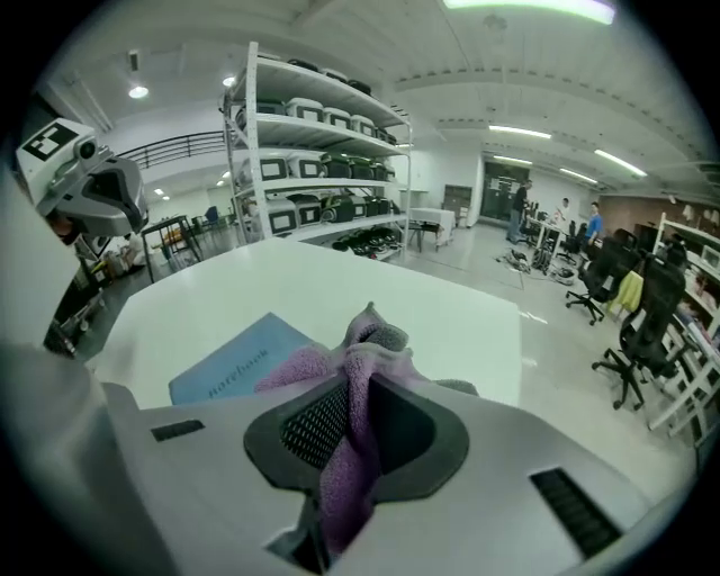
The notebook at (x=234, y=363) vs point (x=303, y=208): is the first one farther from the camera?
no
Give me the depth of point (x=424, y=237). Tell me briefly.
It's about 136.5 inches away.
Depth estimate for point (x=303, y=201), please. Tell me briefly.
The depth is 51.3 inches.
